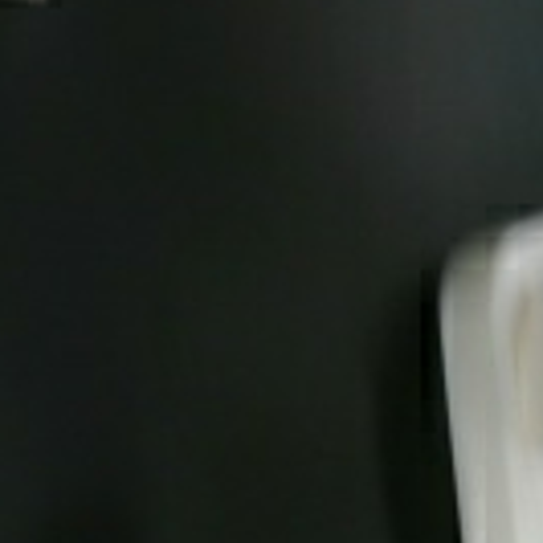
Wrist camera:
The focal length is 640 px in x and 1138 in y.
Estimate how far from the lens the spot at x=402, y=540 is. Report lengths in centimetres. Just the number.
22.6

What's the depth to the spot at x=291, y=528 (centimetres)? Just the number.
21.5

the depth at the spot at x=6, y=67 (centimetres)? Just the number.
19.6

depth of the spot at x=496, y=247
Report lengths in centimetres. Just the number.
24.0

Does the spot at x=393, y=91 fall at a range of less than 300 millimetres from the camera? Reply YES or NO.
YES

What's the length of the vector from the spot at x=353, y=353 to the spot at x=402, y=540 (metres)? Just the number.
0.041

